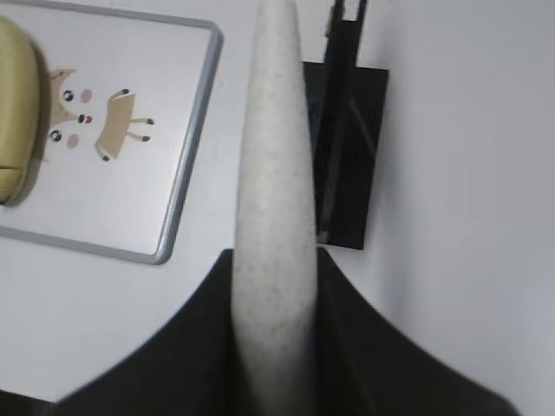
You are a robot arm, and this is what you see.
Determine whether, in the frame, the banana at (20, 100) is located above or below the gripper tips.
above

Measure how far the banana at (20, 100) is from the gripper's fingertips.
35.0cm

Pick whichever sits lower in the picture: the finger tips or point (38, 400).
point (38, 400)

